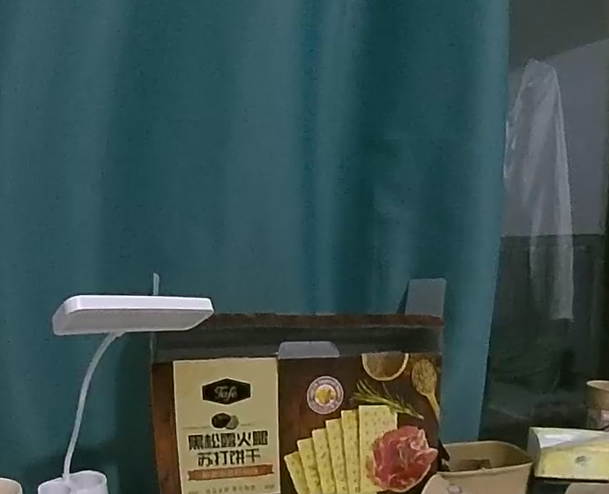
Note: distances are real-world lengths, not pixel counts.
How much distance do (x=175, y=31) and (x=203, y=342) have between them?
38.2 centimetres

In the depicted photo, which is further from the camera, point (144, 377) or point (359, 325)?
point (144, 377)

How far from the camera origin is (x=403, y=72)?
70.3 cm

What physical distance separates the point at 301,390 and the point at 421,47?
0.471 metres

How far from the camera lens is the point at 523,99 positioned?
169.4cm

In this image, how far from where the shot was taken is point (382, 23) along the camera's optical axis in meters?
0.716

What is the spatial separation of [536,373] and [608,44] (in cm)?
107.3

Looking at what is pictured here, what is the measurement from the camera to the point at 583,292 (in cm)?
140.2

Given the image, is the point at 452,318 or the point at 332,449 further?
the point at 452,318

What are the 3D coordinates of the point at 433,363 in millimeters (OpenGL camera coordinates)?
(148, -133, -601)

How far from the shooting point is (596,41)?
1450mm

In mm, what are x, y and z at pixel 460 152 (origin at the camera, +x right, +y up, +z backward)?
(195, 129, -685)

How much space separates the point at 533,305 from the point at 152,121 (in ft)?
4.280

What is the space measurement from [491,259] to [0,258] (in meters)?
0.623

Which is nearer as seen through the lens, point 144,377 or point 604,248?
point 144,377

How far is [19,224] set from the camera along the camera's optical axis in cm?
57.8

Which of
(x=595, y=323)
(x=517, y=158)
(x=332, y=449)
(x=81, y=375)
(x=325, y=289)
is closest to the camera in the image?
(x=332, y=449)

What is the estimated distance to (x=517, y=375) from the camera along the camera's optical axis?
4.930 ft

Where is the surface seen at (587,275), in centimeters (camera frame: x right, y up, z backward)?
(79.8, -5.1, -140.1)

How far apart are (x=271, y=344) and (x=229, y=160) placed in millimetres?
237

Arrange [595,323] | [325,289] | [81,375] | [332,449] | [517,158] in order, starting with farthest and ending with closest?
[517,158]
[595,323]
[325,289]
[81,375]
[332,449]

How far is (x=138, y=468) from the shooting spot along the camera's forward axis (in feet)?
2.057

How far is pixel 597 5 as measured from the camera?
144.6cm
